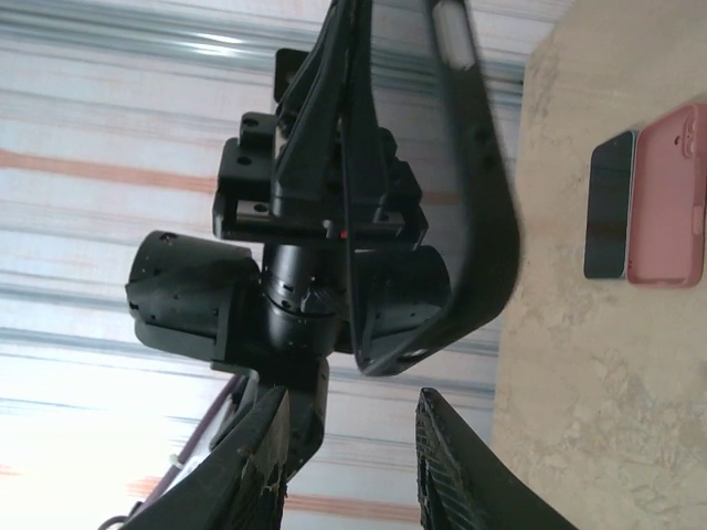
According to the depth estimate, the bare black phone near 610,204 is 17.4 inches from the camera.
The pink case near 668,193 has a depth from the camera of 14.6 inches.
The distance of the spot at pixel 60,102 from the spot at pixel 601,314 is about 35.3 inches.
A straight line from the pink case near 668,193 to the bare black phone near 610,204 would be 2.8 inches long.
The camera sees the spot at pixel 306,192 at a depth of 6.8 inches.
